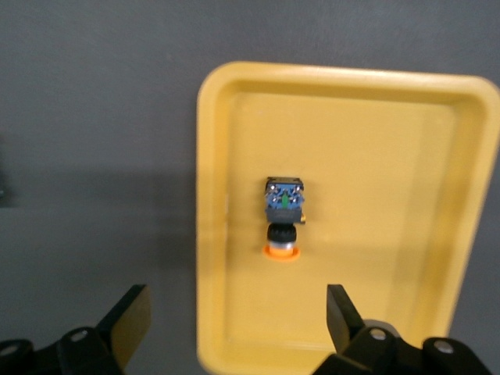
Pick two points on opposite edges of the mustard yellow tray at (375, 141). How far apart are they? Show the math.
True size ≈ 26.9 cm
Edge pixels: (196, 218), (478, 220)
Apparent size = √((478 − 196)² + (220 − 218)²) = 282 px
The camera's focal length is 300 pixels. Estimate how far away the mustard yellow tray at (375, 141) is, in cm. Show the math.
Depth = focal length × true size ÷ apparent size = 300 × 26.9 ÷ 282 = 28.6 cm
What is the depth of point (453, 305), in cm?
31.1
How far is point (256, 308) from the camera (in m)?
0.349
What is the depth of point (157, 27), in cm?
27.4
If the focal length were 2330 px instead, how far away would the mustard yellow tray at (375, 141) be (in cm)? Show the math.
Depth = focal length × true size ÷ apparent size = 2330 × 26.9 ÷ 282 = 222.3 cm
